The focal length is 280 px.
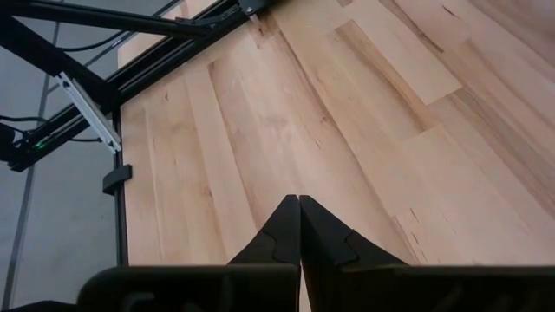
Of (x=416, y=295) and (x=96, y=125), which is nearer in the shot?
(x=416, y=295)

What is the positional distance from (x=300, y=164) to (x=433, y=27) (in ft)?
0.77

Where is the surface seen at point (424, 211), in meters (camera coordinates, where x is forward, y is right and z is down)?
(0.268, 0.143, 0.050)

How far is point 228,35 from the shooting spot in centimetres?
49.6

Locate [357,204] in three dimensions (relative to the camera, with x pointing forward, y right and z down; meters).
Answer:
(0.295, 0.087, 0.048)

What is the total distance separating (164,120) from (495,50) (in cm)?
46.3

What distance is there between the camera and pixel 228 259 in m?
0.33

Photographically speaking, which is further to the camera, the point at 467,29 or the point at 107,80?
the point at 107,80

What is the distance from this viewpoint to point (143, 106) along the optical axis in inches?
20.20

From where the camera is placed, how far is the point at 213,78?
465mm

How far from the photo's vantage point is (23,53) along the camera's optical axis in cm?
41.5

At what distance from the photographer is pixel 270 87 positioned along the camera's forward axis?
0.41 m

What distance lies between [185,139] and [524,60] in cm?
42.9

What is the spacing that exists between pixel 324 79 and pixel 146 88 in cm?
35.0

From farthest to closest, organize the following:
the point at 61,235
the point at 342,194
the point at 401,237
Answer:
the point at 61,235 → the point at 342,194 → the point at 401,237

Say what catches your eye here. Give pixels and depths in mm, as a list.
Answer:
- table (290, 143): 357 mm

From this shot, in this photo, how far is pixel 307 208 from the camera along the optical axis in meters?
0.09

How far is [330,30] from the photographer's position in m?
0.41
